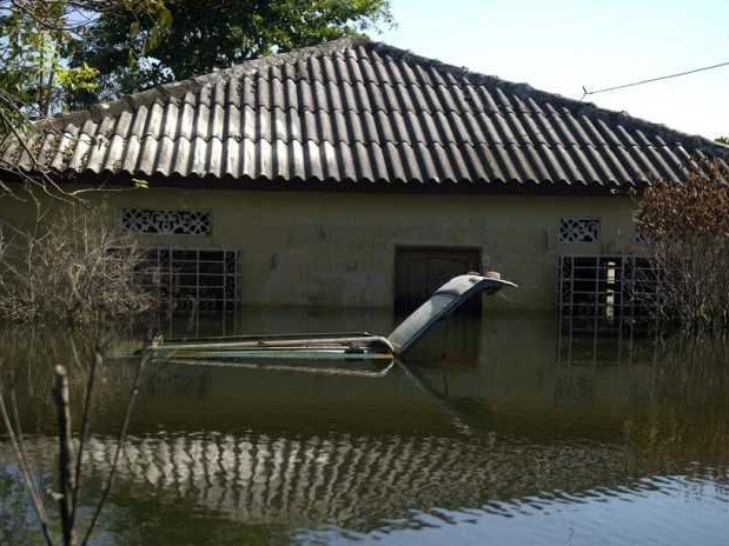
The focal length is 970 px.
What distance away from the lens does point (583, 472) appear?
253 inches

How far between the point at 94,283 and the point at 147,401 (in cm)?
438

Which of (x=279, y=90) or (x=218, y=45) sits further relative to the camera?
(x=218, y=45)

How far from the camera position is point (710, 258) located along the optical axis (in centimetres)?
1364

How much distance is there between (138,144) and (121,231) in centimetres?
137

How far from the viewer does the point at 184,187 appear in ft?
48.6

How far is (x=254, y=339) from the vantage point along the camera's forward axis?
10934mm

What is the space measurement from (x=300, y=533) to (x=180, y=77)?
2209 centimetres

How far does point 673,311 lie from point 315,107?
6906 mm

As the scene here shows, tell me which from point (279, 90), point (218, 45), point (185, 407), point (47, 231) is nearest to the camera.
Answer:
point (185, 407)

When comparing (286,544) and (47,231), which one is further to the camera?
(47,231)

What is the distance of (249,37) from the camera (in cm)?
2530

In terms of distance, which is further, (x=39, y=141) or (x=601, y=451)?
(x=39, y=141)

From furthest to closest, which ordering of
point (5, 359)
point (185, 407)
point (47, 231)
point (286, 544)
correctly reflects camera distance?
1. point (47, 231)
2. point (5, 359)
3. point (185, 407)
4. point (286, 544)

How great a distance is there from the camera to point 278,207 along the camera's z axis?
1538 cm

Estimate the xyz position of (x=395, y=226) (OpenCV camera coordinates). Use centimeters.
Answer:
(49, -75, 1561)

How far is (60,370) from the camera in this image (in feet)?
10.8

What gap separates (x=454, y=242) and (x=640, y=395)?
6.86 meters

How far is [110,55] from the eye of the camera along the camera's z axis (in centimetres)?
2560

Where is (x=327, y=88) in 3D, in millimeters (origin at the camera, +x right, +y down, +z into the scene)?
(-665, -3359, 17653)

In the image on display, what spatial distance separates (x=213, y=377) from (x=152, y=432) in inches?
88.7

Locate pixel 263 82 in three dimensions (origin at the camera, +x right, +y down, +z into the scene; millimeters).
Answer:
(-1829, -3436, 17514)

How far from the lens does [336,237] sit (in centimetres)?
1549
